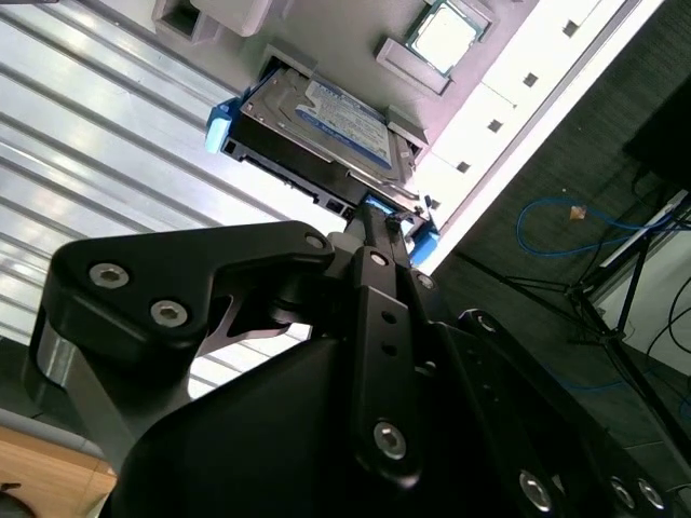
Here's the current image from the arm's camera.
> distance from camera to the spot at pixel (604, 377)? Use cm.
156.8
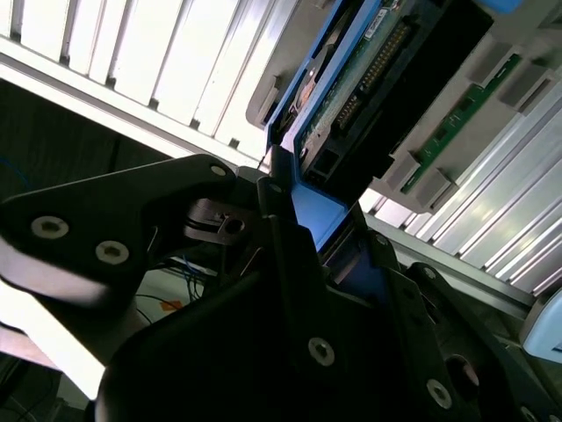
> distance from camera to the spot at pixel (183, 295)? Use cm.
138.3
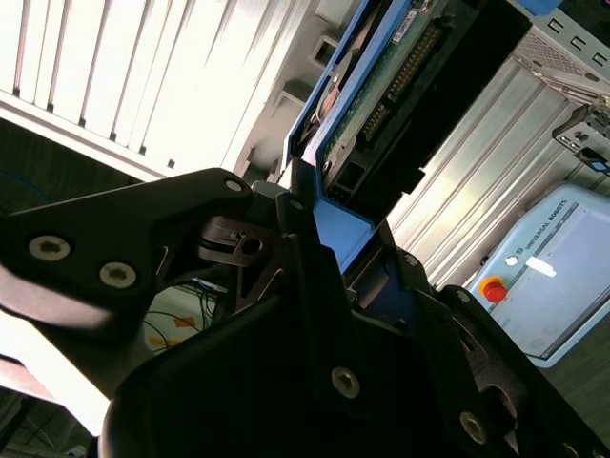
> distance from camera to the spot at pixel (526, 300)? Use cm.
56.0
